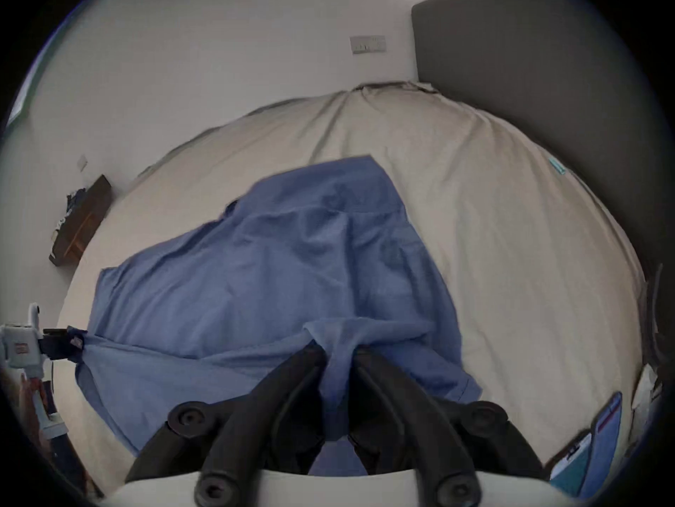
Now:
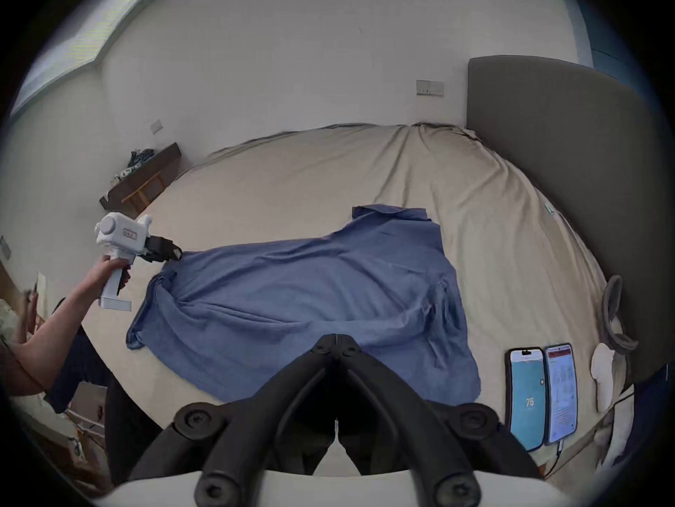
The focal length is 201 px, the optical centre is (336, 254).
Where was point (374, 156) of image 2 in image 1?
[299, 130]
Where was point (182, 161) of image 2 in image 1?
[113, 194]
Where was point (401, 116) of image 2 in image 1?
[338, 82]
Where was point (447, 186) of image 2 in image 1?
[412, 149]
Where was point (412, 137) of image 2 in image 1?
[352, 101]
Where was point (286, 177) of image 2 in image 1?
[184, 190]
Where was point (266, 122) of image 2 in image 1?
[185, 125]
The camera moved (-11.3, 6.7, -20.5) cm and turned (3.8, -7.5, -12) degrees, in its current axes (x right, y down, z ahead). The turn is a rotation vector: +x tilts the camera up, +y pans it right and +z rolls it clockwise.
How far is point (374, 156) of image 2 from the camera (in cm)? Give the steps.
Same point in image 1: (299, 130)
Lens distortion: too large to triangulate
Depth by eye: about 67.9 cm
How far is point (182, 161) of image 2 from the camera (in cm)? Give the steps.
Same point in image 1: (113, 194)
Lens distortion: too large to triangulate
Depth by eye: about 137.9 cm
